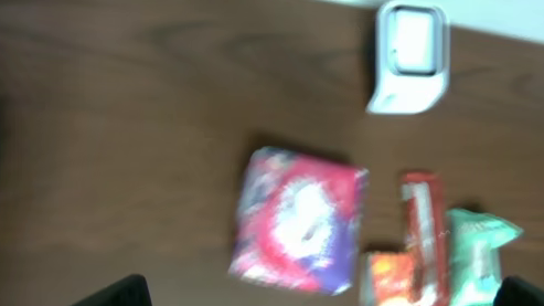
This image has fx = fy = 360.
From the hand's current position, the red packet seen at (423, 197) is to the right.
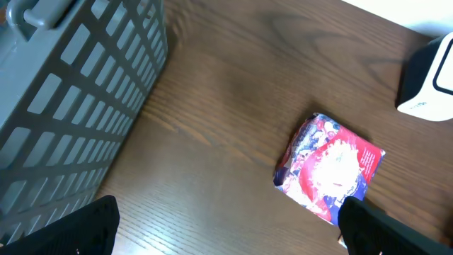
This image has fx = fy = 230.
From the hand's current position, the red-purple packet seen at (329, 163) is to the right.
